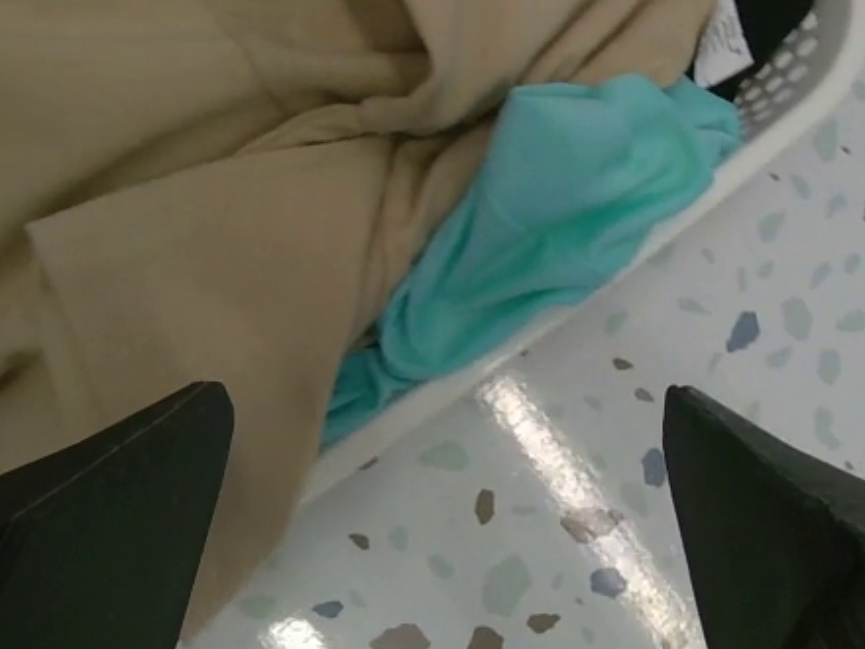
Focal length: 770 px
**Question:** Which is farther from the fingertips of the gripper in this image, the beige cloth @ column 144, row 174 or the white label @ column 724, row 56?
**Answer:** The white label

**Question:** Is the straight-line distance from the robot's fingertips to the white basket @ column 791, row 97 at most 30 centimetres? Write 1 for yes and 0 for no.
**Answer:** 1

